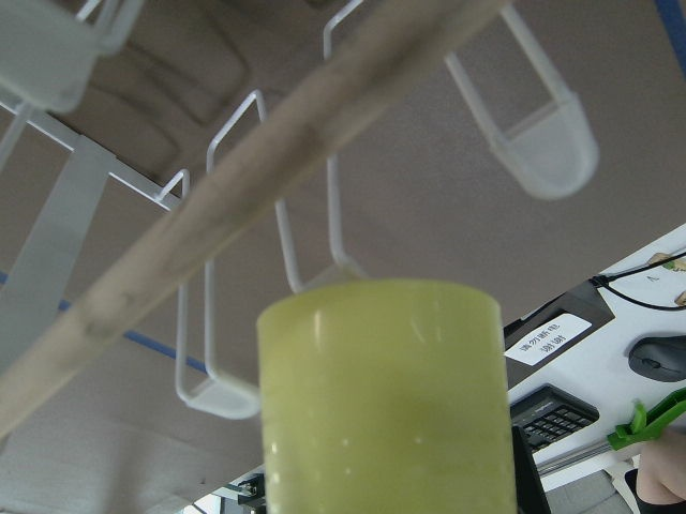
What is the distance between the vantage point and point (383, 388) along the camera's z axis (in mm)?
91

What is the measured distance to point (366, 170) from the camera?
301 mm

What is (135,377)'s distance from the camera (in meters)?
0.418

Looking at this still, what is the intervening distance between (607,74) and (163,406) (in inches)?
16.91

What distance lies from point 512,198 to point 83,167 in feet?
0.839

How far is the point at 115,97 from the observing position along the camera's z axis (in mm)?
254

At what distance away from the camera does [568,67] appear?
26.9 centimetres

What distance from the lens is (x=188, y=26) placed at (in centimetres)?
23.4

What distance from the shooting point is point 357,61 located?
80 mm

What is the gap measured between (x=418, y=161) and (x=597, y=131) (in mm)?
109

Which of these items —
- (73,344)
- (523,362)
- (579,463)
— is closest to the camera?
(73,344)

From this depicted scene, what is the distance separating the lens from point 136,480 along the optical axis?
0.547 m

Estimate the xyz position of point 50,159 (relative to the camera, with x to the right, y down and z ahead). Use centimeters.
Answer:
(-16.2, -5.3, 27.3)

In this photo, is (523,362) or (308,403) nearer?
(308,403)

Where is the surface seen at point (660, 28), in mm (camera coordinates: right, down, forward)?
(167, -120, 259)

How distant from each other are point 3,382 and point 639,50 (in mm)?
319

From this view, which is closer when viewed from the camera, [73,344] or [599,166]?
[73,344]

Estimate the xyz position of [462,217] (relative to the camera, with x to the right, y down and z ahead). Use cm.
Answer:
(8.0, -2.5, 33.5)

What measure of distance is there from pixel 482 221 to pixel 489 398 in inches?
9.88

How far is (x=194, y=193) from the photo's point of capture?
3.83 inches

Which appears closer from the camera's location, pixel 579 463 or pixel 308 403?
pixel 308 403

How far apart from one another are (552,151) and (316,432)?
0.081 meters

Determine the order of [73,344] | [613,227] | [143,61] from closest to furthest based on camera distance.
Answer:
[73,344] → [143,61] → [613,227]
